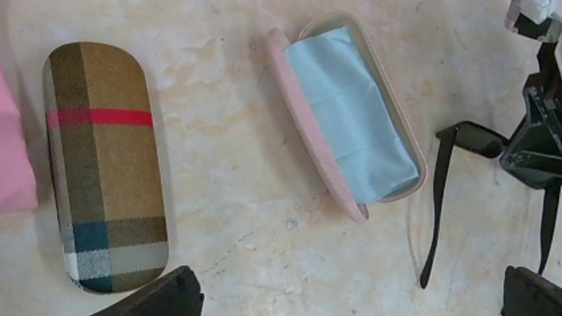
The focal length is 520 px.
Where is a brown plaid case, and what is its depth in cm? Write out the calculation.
Location: (108, 187)
Endpoints: (88, 42), (121, 289)
Span in the image = sqrt((121 - 88)^2 + (289 - 42)^2) = 249 px
Physical span: about 15.6 cm
Depth = focal length * physical span / span in the image = 520 * 15.6 / 249 = 32.6 cm
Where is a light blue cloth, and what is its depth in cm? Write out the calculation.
Location: (376, 163)
Endpoints: (315, 36), (391, 194)
Span in the image = sqrt((391 - 315)^2 + (194 - 36)^2) = 175 px
Physical span: about 14.1 cm
Depth = focal length * physical span / span in the image = 520 * 14.1 / 175 = 41.9 cm
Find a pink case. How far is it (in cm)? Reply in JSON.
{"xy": [277, 44], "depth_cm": 37.2}
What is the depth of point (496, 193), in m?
0.529
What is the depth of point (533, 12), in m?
0.350
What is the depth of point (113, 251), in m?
0.310
